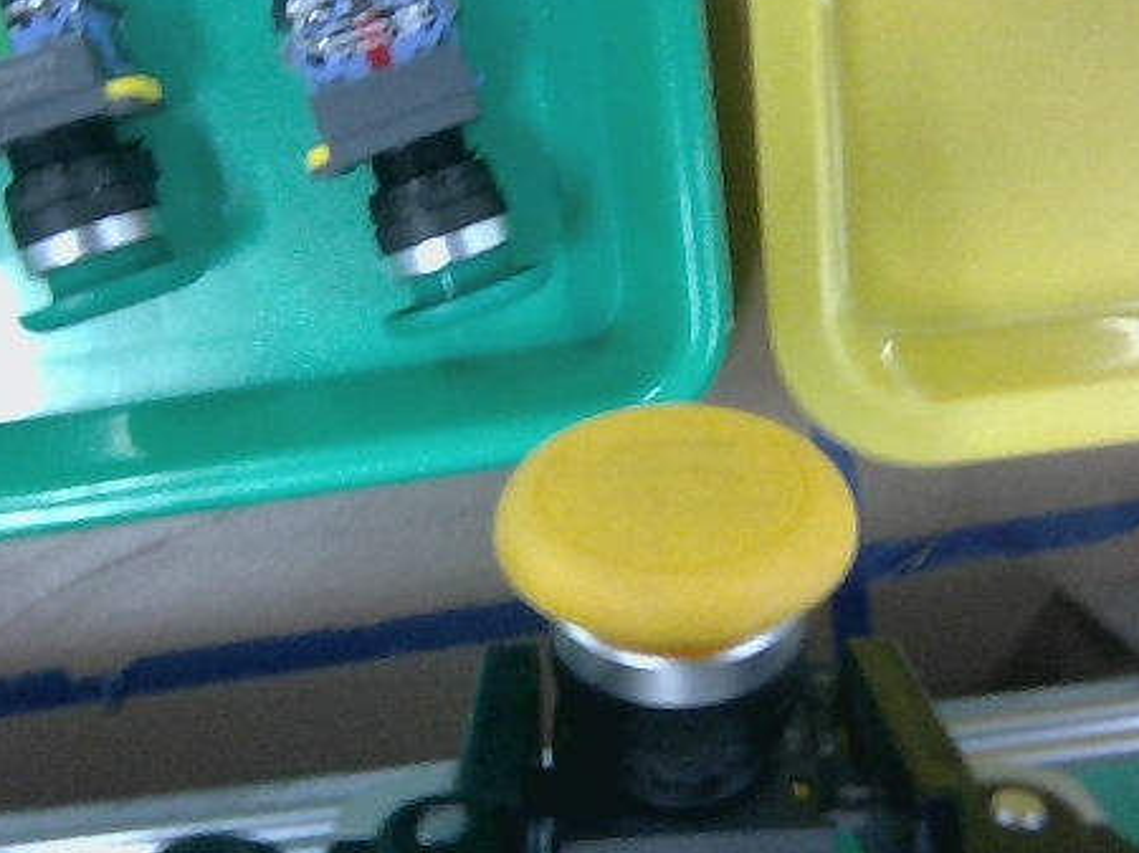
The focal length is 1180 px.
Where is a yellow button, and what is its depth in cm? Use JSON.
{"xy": [674, 530], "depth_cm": 13.2}
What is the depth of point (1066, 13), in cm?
27.4
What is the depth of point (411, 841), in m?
0.109
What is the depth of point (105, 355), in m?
0.269
